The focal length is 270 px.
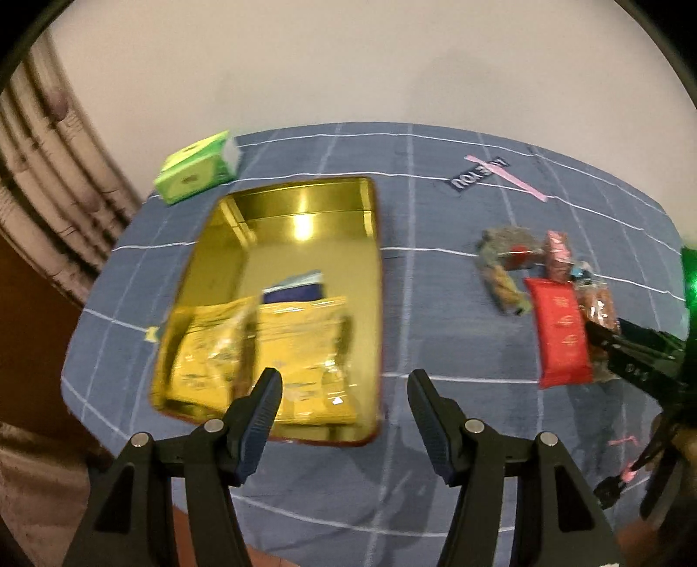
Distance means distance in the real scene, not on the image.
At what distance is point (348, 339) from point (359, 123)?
40.7 cm

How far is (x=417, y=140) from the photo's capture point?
36.5cm

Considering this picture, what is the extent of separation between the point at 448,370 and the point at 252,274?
20.7 centimetres

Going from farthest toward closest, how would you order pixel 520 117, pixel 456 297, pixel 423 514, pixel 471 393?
pixel 520 117, pixel 456 297, pixel 471 393, pixel 423 514

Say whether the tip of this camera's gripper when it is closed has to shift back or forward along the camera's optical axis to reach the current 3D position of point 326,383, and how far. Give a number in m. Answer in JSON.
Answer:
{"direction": "forward", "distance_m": 0.039}

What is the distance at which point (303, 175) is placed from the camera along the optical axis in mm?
345

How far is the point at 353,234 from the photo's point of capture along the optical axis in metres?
0.28

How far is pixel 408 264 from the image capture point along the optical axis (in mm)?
250

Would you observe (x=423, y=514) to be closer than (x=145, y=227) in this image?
Yes

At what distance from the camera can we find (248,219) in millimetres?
304

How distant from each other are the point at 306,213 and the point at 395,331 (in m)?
0.17

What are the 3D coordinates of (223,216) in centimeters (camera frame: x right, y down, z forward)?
(-13.9, -9.7, 27.7)

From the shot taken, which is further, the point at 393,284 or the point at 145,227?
the point at 145,227

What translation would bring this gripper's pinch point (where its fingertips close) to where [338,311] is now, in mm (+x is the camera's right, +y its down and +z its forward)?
(-4, -27, 71)

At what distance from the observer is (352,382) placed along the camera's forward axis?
0.662 feet

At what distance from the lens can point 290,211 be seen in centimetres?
29.6

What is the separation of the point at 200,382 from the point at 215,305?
3.21 inches

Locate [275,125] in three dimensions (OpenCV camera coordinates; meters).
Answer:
(-0.139, -0.353, 0.444)

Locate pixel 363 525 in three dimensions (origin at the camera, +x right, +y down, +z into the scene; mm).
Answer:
(14, 163, 144)

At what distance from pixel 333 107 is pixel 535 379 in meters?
0.51

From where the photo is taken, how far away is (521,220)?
0.26m

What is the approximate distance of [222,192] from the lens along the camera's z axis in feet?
1.17

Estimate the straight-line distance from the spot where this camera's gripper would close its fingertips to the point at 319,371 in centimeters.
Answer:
4.6

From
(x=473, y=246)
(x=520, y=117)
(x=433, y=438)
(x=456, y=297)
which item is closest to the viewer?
(x=433, y=438)

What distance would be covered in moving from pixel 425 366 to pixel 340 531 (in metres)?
0.15

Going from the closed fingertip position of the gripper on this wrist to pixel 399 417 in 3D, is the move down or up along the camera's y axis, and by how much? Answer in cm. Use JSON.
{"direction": "down", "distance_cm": 5.3}

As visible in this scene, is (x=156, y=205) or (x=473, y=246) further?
(x=156, y=205)
